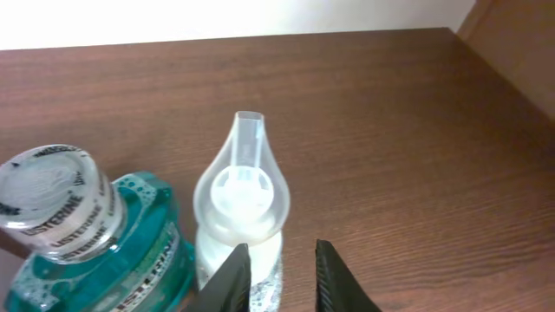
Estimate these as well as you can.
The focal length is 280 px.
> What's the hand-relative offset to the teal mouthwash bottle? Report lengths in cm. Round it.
7 to the left, then 2 down, then 1 forward
